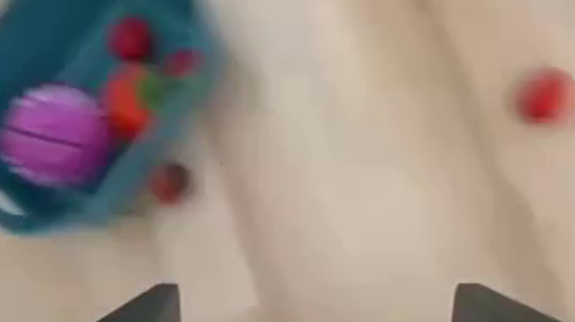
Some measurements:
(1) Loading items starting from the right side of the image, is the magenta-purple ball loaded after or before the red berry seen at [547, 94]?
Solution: after
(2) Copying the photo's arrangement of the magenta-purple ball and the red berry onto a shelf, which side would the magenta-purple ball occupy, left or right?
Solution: left
